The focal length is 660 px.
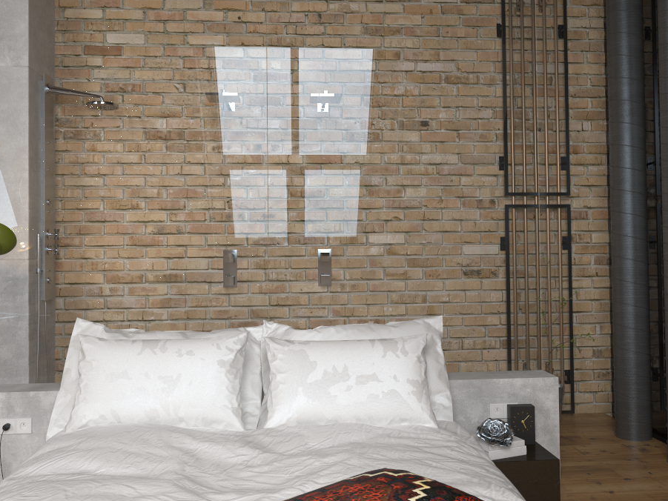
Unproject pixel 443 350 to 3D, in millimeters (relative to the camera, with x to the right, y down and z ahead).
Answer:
(564, 512, 3374)

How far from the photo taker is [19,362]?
325cm

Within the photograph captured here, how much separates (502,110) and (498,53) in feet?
0.99

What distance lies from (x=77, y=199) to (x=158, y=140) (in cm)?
49

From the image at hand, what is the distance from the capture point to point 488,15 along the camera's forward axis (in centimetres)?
341

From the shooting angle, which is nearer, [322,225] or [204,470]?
[204,470]

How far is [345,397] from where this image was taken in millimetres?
2701

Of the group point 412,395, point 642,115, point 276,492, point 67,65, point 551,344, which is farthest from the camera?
point 551,344

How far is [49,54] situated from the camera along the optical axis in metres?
3.27

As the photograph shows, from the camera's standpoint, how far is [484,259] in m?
3.39

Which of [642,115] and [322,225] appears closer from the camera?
[322,225]

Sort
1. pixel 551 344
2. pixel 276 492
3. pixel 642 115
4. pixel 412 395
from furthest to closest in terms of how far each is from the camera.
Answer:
1. pixel 551 344
2. pixel 642 115
3. pixel 412 395
4. pixel 276 492

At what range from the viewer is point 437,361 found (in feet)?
9.92

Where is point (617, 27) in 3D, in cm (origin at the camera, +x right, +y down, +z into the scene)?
(169, -133, 386)

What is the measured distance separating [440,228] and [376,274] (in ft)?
1.34

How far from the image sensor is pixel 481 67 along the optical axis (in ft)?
11.2

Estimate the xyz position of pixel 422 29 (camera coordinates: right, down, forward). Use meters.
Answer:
(0.46, -1.15, 3.39)

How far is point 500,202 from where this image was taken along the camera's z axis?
3.40 m

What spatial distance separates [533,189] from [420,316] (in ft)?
2.93

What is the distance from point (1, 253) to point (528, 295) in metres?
2.59

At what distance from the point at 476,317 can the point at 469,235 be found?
427 millimetres

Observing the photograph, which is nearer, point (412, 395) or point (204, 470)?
point (204, 470)

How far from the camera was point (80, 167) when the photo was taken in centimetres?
328
